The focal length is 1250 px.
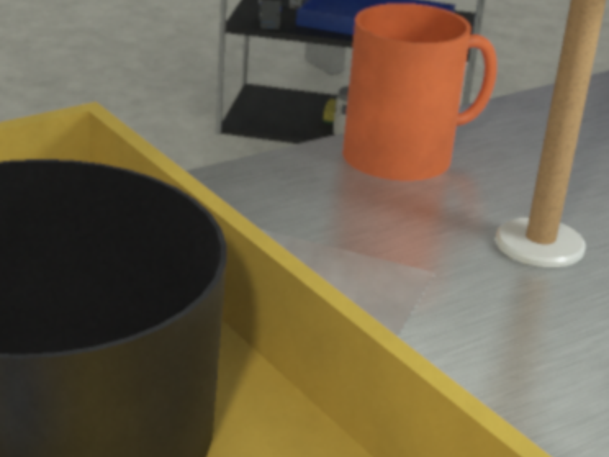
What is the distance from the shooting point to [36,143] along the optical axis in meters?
0.870

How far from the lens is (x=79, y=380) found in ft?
1.847

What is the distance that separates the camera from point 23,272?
2.456ft

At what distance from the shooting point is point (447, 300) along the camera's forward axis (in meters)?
0.842

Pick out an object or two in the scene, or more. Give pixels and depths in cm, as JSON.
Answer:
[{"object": "mug", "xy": [410, 90], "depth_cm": 95.5}, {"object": "pot", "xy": [9, 413], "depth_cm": 56.4}]

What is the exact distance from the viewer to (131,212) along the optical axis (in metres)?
0.723
